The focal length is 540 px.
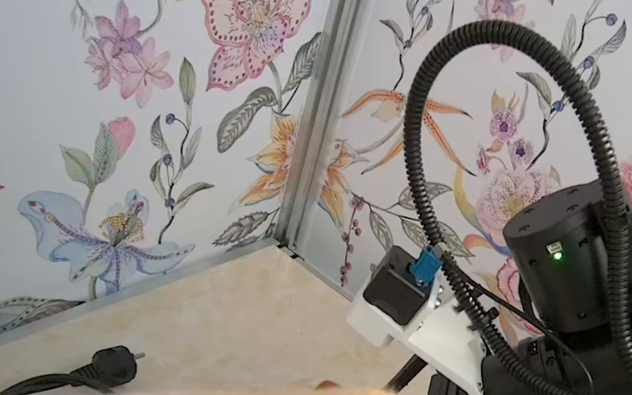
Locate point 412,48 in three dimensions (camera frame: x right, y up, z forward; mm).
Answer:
(136, 186, 772)

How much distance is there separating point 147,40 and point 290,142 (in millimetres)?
282

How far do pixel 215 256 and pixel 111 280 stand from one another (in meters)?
0.154

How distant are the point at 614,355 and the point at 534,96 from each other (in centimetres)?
47.6

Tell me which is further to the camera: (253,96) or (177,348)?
(253,96)

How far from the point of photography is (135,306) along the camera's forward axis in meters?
0.701

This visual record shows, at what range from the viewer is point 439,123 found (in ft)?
2.505

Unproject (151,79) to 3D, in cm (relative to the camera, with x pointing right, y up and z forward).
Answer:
(-15.9, 10.7, 65.6)

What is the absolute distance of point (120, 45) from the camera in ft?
2.021

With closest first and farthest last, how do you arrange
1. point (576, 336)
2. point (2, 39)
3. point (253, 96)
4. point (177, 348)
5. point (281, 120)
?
point (576, 336)
point (2, 39)
point (177, 348)
point (253, 96)
point (281, 120)

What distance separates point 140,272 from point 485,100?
48.9cm

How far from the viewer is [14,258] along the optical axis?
62.9 cm

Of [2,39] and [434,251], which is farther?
[2,39]

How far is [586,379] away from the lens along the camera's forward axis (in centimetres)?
26.5

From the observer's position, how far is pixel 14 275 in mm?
635

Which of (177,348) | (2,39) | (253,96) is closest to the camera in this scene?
(2,39)

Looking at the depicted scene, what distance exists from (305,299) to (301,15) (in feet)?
1.152

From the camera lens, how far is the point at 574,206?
0.862 feet

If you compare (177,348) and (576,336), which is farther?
(177,348)

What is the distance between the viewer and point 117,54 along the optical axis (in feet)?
2.018

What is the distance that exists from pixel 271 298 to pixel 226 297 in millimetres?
59

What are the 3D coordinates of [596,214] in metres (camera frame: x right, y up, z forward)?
(0.139, -0.006, 0.251)

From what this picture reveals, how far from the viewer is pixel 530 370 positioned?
28.2 centimetres
